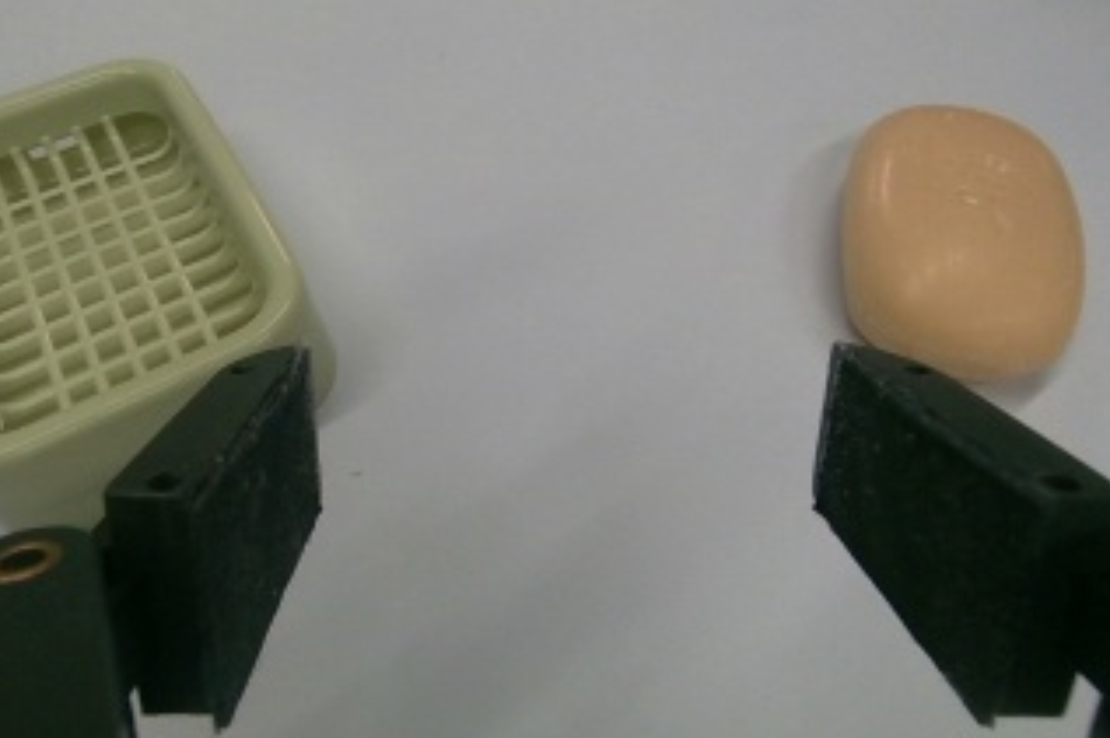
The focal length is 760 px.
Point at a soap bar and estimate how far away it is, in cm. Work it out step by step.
Pixel: (964, 243)
Opposite edges: (842, 244), (1083, 244)
Size in pixels = 1083 − 842 = 241 px
Physical size ≈ 5.8 cm
Distance = focal length × physical size ÷ size in pixels = 760 × 5.8 ÷ 241 = 18.3 cm
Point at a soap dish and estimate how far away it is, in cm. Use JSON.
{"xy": [82, 281], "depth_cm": 19.0}
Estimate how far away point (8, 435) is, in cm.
14.9
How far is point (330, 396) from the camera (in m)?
0.19
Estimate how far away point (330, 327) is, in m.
0.20
